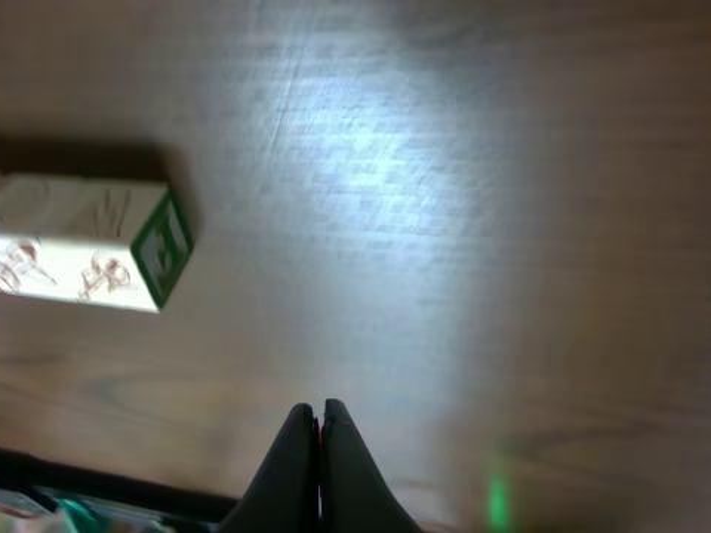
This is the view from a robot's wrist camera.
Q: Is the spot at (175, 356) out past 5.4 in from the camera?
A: yes
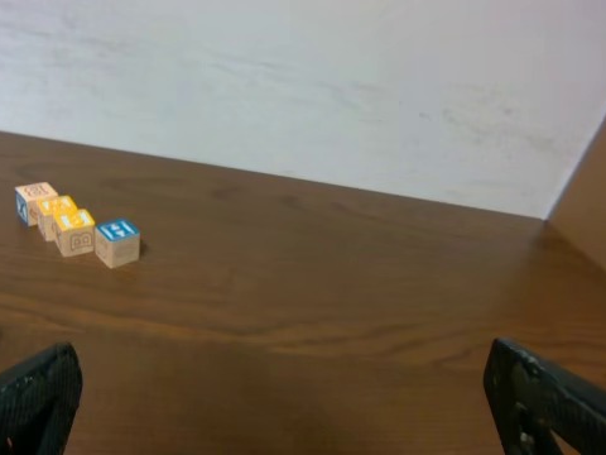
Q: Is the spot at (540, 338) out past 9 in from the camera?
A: yes
